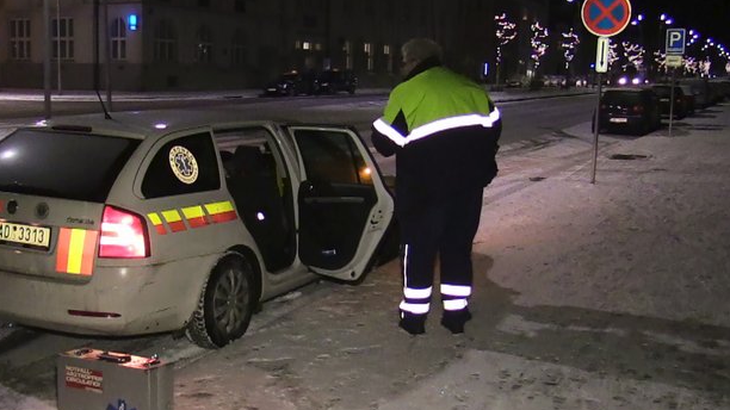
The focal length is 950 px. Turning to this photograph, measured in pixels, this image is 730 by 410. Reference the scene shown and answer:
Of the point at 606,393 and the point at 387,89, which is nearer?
the point at 606,393

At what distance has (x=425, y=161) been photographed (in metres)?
6.14

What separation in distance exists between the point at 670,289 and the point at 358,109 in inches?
1214

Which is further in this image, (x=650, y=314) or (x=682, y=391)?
(x=650, y=314)

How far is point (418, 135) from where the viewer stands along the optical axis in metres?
6.12

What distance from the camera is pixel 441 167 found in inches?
242

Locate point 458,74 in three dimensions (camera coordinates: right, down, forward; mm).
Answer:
(621, -870, 6422)

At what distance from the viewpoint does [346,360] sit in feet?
18.8

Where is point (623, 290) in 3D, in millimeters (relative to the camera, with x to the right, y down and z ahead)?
(2072, 688, 7811)

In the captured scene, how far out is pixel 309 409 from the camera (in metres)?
4.89

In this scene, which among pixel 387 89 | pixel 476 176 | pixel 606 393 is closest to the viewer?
pixel 606 393

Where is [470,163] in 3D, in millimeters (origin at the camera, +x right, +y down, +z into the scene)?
(677, -265, 6205)

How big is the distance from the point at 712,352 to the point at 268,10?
64.7 m

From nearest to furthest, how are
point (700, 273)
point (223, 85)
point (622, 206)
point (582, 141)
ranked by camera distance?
point (700, 273) → point (622, 206) → point (582, 141) → point (223, 85)

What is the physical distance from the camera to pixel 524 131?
97.4 feet

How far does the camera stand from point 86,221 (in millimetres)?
5361

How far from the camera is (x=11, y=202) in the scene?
5.56m

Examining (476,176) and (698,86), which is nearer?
(476,176)

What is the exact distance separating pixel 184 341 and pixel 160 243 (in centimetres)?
103

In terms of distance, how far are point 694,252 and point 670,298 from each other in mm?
2129

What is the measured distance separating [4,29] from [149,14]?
1007cm

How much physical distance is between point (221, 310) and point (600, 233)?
5.74 m

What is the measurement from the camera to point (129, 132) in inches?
231
